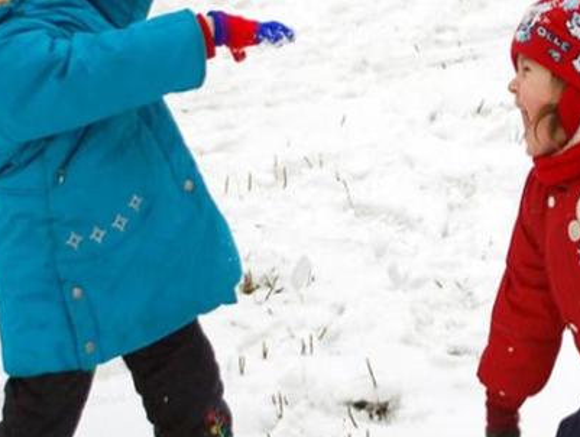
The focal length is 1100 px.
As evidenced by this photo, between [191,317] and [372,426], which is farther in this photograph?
[372,426]

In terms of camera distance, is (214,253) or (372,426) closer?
(214,253)

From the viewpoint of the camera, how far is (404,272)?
495 cm

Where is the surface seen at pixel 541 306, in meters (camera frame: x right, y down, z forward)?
(0.67, 0.23, 2.90)

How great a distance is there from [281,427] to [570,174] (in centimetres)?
187

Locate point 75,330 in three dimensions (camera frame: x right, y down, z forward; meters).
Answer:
(-0.58, 0.31, 3.04)

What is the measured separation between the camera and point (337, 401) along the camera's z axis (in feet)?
13.7

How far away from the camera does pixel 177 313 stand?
3137mm

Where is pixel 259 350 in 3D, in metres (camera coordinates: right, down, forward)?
(-0.13, 0.55, 4.60)

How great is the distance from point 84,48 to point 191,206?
578 mm

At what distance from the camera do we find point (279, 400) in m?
4.18

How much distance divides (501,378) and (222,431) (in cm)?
94

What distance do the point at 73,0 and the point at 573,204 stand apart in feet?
4.84

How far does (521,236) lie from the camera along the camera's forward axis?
2904 mm

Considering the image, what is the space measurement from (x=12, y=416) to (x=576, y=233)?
1661mm

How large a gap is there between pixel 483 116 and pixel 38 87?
3.80 meters

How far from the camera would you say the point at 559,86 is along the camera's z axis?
2587 millimetres

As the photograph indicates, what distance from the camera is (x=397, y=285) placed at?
4889 millimetres

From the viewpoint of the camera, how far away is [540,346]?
9.60ft

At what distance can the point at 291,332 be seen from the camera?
4.67m

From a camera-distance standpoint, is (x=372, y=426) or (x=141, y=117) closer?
(x=141, y=117)
